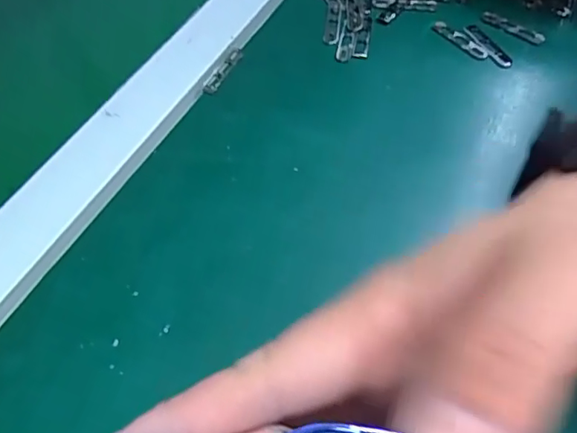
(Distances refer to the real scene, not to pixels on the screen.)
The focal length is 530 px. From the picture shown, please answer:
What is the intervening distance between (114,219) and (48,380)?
3.24 inches

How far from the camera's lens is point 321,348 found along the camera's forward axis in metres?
0.132

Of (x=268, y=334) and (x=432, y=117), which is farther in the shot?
(x=432, y=117)

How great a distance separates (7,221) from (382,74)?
22.3cm

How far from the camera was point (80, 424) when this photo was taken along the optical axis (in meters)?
0.209

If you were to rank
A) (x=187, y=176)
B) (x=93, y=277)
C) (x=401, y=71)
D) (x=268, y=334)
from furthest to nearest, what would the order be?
1. (x=401, y=71)
2. (x=187, y=176)
3. (x=93, y=277)
4. (x=268, y=334)

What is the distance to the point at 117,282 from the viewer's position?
0.800 ft

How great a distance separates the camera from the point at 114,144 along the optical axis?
0.960ft

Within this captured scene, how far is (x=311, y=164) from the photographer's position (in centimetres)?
28.3

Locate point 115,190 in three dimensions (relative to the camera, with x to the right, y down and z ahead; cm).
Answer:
(-8.9, -1.4, 27.5)

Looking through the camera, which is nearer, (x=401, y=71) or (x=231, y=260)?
(x=231, y=260)

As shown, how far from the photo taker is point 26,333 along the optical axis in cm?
22.8

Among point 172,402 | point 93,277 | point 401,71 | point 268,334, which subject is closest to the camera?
point 172,402

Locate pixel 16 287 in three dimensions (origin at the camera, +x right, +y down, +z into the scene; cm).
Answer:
(-12.3, 3.2, 24.2)

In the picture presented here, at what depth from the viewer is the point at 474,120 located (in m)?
0.299

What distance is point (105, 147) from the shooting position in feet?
0.951

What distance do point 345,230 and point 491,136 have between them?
0.334 feet

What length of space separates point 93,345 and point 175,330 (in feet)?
0.115

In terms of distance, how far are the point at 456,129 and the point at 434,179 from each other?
0.151 ft

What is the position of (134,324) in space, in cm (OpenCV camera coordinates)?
(-6.6, 4.7, 23.1)

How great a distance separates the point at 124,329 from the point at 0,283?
65 millimetres

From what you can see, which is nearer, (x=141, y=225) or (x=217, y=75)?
(x=141, y=225)

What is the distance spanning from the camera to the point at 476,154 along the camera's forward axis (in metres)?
0.279
